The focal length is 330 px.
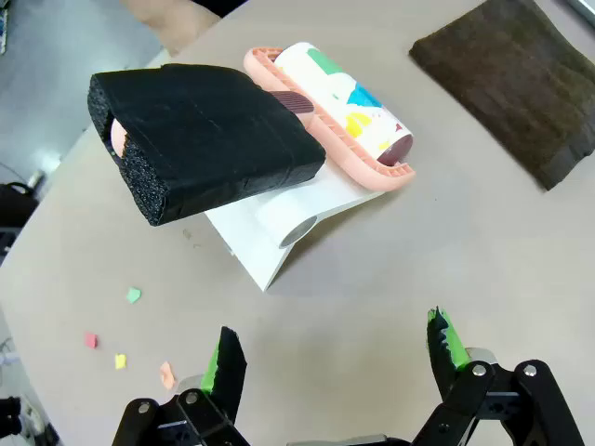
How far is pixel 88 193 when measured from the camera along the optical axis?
0.291m

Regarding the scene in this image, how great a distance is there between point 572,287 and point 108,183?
42.4cm

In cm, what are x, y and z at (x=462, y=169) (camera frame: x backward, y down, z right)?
(-23.3, -5.4, 12.1)

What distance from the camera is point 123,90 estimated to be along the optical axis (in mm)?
109

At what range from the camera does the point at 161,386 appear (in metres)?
0.255

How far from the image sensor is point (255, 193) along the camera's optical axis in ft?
0.437

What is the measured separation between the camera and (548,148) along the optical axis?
21.0 centimetres

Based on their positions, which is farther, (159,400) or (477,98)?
(159,400)

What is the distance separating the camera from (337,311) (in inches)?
9.35

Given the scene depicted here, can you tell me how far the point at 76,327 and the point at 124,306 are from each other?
7.4cm

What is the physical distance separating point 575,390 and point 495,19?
13.31 inches

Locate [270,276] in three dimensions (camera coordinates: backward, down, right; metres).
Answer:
(-0.228, 0.025, -0.023)

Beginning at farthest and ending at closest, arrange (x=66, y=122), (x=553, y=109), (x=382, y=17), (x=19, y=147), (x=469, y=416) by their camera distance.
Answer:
(x=66, y=122) > (x=19, y=147) > (x=382, y=17) > (x=553, y=109) > (x=469, y=416)

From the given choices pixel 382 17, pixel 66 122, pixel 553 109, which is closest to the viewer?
pixel 553 109

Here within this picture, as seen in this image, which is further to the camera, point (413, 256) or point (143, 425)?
point (413, 256)

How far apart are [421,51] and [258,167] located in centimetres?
21.1

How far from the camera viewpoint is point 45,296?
0.291 meters

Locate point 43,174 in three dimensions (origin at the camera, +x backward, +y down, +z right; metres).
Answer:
(-1.214, -0.309, -1.217)

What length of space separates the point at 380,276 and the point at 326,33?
0.718 ft

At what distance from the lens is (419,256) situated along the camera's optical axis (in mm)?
232

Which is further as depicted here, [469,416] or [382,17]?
[382,17]

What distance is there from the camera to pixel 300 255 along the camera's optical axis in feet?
0.810

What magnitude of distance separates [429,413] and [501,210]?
0.162 meters
